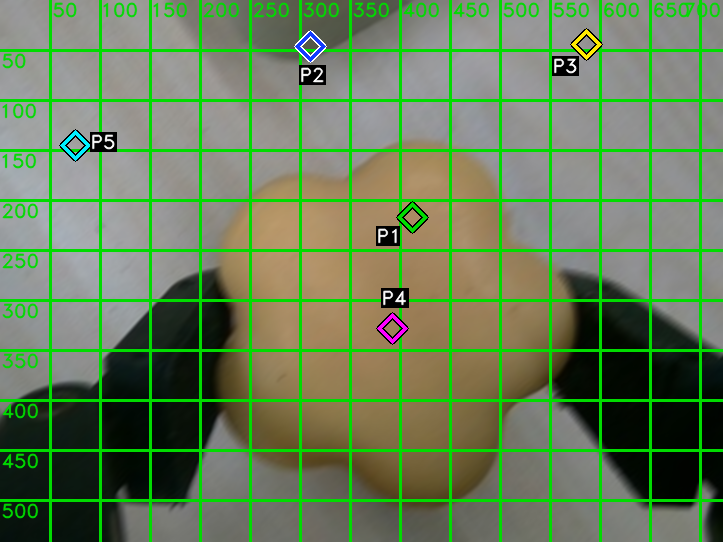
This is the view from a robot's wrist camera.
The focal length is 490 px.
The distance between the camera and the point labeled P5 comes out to 14.2 centimetres.
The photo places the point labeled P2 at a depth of 14.5 centimetres.
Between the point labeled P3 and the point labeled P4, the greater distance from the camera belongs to the point labeled P3.
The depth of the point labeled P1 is 7.7 centimetres.
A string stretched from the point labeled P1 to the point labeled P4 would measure 1.7 centimetres.
